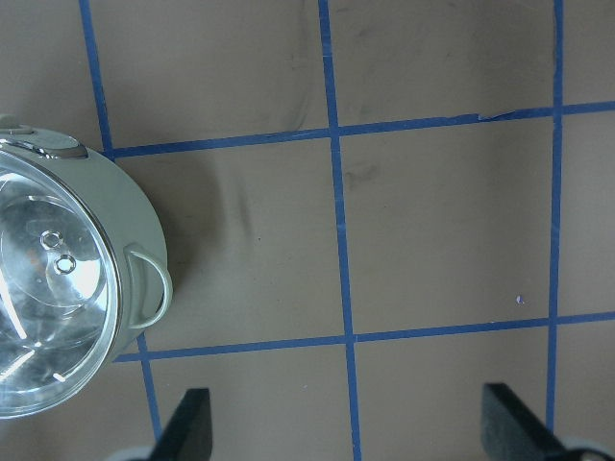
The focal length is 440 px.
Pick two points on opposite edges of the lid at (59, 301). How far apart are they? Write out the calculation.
Actual size ≈ 19.3 cm
Endpoints: (59, 180), (59, 402)
Size in pixels = 402 - 180 = 222 px
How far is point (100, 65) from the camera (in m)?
0.459
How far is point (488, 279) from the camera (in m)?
0.507
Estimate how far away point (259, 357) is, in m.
0.528
